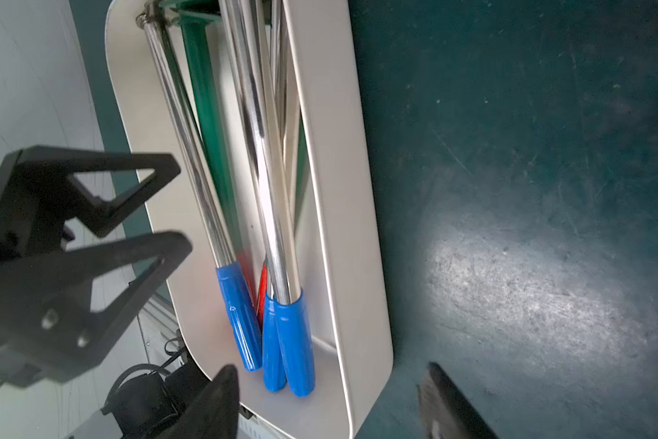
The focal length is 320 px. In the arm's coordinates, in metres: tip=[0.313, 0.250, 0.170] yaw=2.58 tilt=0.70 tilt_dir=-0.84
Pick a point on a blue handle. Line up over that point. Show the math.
Blue handle: at (234, 289)
Where the gripper would land: (474, 229)
Error right in the image ≈ -0.207 m
Error up in the image ≈ -0.097 m
Image right, in the arm's axes = (cos(yaw), sin(yaw)) = (cos(2.58), sin(2.58)) = (-0.846, 0.533)
Image up, in the arm's axes = (-sin(yaw), cos(yaw)) = (-0.533, -0.846)
Move = error right × image right + error up × image up = -0.207 × (-0.846, 0.533) + (-0.097) × (-0.533, -0.846) = (0.227, -0.028) m
Target = tip + move = (0.313, 0.250) + (0.227, -0.028) = (0.540, 0.222) m
Length of the move = √(0.227² + (-0.028)²) = 0.229 m
Lined up before moving (within 0.02 m)? 0.229 ≥ 0.02, so no
